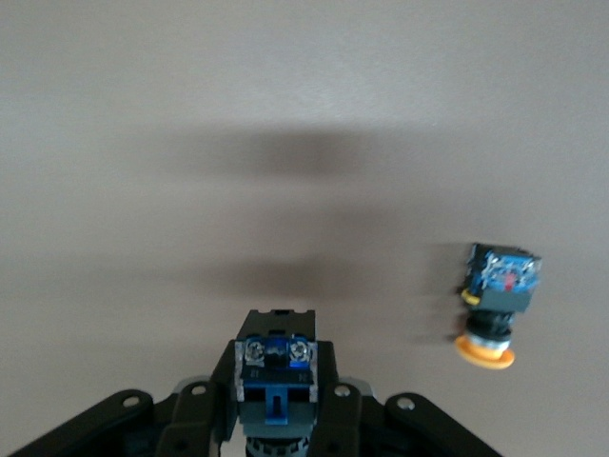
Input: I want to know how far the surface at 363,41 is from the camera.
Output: 22.6 cm
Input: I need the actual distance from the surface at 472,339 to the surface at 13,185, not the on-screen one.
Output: 33.8 cm
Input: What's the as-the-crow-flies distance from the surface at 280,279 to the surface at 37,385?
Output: 22.6 cm
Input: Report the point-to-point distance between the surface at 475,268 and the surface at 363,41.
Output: 16.4 cm
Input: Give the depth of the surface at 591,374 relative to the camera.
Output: 28.5 cm
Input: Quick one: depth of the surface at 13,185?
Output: 25.7 cm
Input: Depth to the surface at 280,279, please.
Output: 27.0 cm
